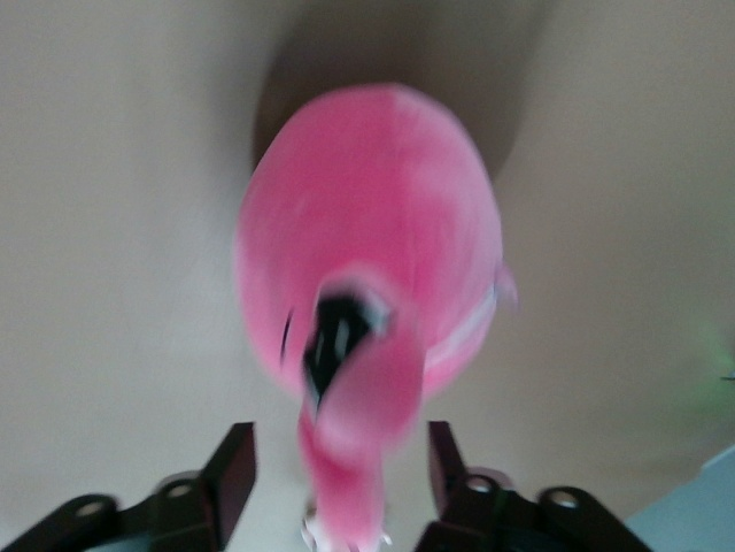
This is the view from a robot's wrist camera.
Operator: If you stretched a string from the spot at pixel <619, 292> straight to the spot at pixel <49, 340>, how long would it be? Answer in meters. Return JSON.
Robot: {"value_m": 0.499}
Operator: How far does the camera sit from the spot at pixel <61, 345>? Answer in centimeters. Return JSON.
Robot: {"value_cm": 36.5}
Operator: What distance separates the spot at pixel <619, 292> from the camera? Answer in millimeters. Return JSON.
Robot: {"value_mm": 412}
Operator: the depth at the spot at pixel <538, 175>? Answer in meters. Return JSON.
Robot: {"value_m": 0.311}
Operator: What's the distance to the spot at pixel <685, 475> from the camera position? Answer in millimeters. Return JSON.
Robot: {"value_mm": 806}
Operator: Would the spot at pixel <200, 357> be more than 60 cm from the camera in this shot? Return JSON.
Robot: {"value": false}
